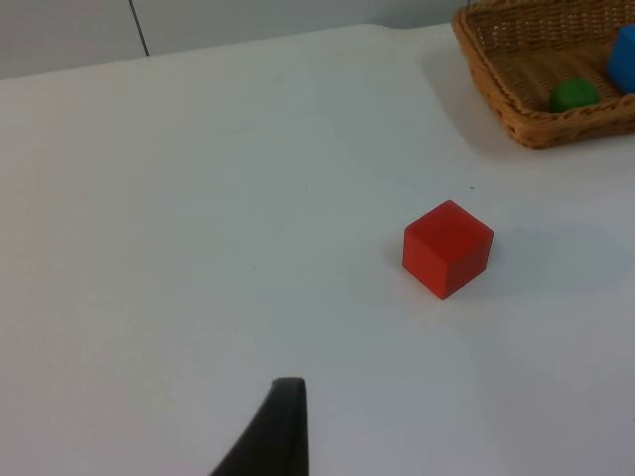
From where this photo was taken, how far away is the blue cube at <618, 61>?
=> About 60.4 cm.
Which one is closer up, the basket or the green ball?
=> The green ball.
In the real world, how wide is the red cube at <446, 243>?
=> About 6.7 cm.
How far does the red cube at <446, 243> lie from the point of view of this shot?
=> About 45.4 cm.
